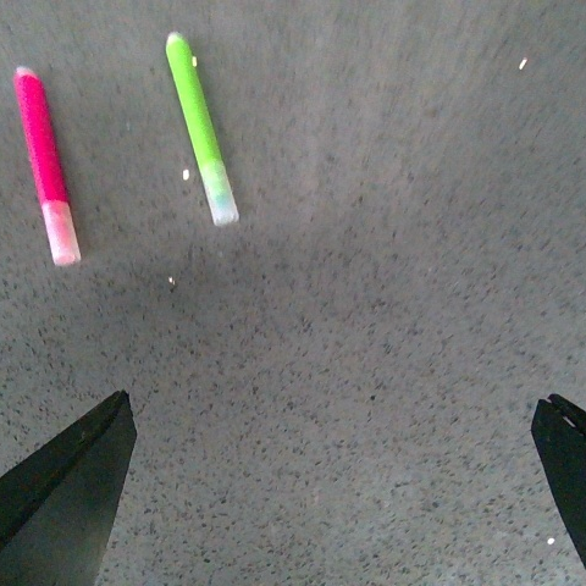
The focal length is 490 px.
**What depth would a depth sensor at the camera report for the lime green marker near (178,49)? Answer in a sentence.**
The distance from the camera to the lime green marker is 314 mm.

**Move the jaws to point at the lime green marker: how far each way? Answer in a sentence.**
Before approaching the lime green marker, the arm must first move 79 mm to the left and 53 mm up.

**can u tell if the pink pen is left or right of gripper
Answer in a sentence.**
Compared with the jaws, the pink pen is off to the left.

